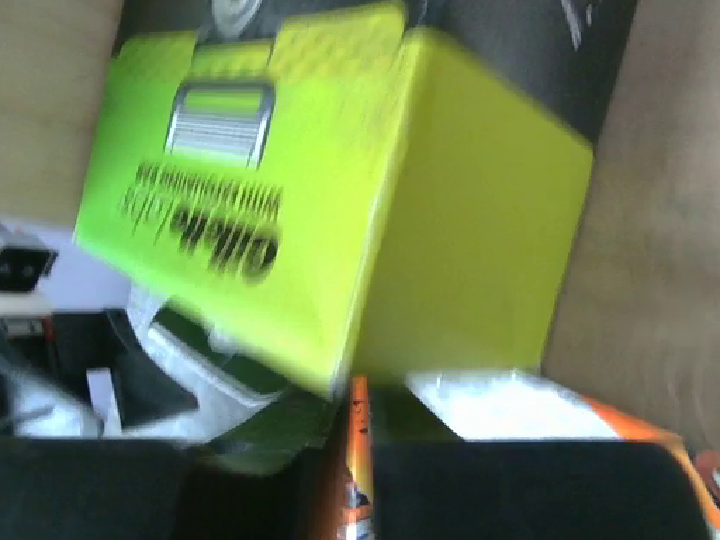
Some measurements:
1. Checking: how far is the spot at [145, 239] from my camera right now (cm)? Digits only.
12.4
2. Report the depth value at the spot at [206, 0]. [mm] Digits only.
116
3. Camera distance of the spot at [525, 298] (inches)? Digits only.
4.1
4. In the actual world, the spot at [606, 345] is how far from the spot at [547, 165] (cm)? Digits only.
3.5
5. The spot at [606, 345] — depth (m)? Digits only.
0.097
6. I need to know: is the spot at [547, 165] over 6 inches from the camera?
no
